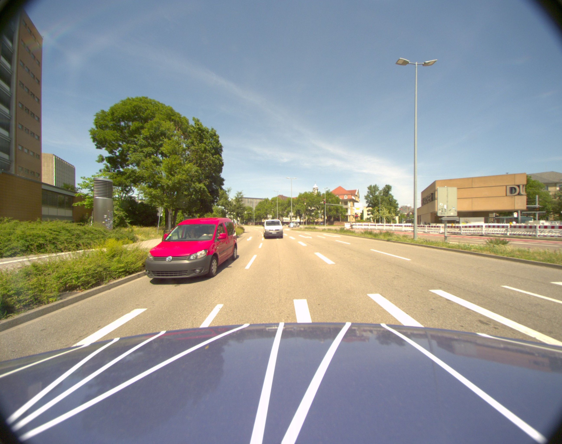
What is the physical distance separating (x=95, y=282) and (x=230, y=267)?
152 inches

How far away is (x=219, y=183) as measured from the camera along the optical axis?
99.2ft

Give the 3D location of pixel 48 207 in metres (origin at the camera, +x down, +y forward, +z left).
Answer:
(-1.59, 18.56, 22.02)

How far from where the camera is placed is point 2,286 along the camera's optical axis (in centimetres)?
353

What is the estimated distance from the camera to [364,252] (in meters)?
10.4

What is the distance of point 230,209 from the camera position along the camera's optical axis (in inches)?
801

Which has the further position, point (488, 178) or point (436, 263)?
point (488, 178)

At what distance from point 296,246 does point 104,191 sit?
12.9 meters

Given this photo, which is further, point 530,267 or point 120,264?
point 530,267

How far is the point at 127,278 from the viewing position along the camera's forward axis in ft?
18.9

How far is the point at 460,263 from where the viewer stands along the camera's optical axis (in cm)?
717

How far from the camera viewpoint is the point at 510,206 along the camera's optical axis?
25.8m

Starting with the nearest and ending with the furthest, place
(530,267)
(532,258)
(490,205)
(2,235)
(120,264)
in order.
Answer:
1. (120,264)
2. (530,267)
3. (532,258)
4. (2,235)
5. (490,205)

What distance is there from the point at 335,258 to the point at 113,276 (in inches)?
308

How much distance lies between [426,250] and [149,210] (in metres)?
39.6

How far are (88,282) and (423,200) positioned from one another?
47.7 m

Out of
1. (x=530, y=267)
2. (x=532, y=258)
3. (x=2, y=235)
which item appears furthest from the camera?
(x=2, y=235)

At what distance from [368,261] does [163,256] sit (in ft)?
23.6

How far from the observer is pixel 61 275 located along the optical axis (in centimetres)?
489

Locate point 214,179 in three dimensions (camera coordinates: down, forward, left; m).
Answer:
(-7.04, 31.15, 10.58)

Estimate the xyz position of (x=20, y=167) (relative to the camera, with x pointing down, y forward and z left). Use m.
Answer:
(-9.49, 33.10, 43.91)

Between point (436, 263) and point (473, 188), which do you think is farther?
point (473, 188)

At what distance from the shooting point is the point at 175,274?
16.0 ft
